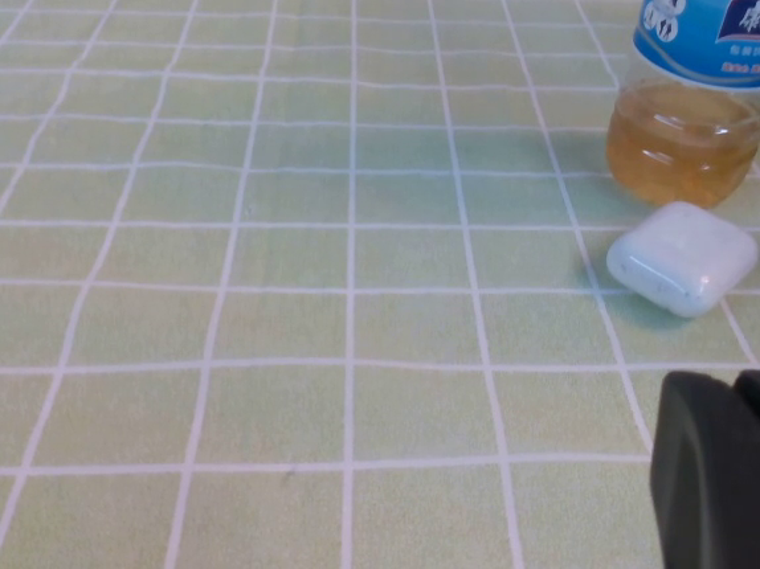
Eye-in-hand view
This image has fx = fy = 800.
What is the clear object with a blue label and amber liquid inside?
A plastic drink bottle
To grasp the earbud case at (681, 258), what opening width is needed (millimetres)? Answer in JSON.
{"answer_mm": 41}
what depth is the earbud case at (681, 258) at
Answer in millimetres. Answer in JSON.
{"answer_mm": 292}
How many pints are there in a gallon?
Eight pints
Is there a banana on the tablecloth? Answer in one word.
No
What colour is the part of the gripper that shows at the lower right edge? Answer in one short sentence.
The visible part of the gripper is black.
